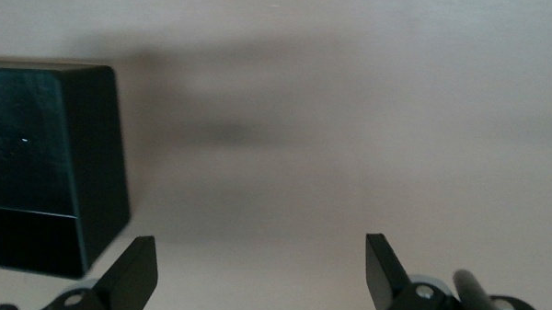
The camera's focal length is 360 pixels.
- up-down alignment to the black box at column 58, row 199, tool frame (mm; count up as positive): -92
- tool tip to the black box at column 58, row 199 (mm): 423
